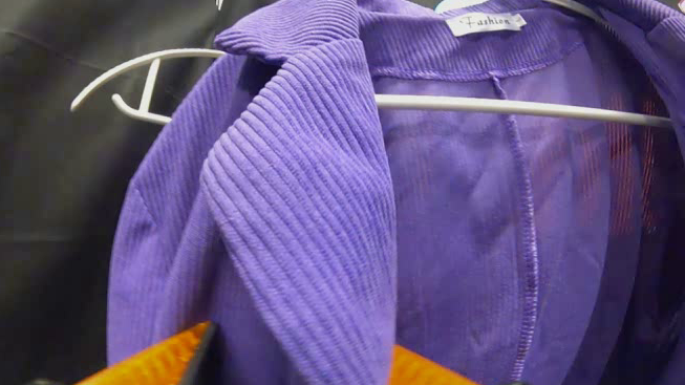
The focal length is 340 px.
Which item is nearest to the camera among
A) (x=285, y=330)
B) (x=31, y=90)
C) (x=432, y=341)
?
(x=285, y=330)

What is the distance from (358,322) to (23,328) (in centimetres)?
60.2

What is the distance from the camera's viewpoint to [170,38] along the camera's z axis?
2.253 feet

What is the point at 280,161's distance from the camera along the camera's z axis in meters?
0.085

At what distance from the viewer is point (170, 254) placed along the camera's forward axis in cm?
13.6

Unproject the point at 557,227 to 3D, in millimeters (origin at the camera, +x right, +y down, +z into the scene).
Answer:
(118, 23, 154)

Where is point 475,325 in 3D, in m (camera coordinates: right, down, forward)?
(0.073, 0.079, 0.155)

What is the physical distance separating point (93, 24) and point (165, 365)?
2.390 ft

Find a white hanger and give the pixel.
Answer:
[512,105]

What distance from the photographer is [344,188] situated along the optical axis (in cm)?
9.2

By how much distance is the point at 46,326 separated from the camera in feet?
1.190

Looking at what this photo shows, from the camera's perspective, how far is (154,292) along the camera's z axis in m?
0.129

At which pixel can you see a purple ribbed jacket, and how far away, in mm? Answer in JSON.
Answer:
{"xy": [502, 210], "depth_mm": 163}

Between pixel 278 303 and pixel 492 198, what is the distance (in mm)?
132

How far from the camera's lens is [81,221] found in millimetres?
471

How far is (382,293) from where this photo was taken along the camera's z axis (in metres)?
0.098

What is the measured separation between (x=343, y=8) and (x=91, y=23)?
0.661 m

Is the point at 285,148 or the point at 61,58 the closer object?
the point at 285,148

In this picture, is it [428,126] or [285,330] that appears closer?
[285,330]
